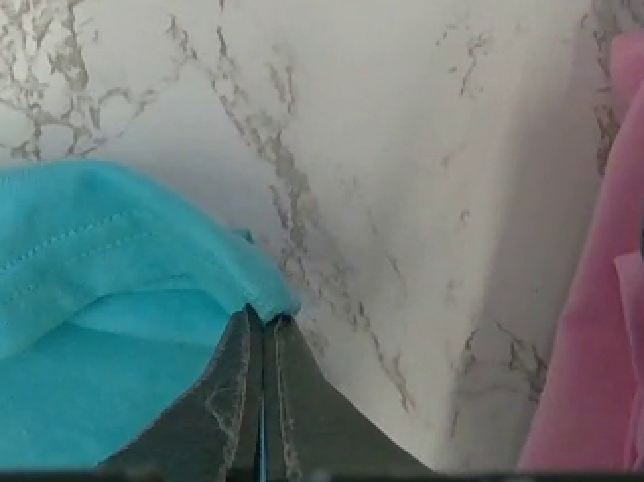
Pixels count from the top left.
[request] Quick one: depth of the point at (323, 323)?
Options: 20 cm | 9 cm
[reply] 20 cm
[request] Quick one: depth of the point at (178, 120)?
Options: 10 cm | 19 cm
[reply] 19 cm
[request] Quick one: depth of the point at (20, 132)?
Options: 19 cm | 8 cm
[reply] 19 cm
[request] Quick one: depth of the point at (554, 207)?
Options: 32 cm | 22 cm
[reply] 22 cm
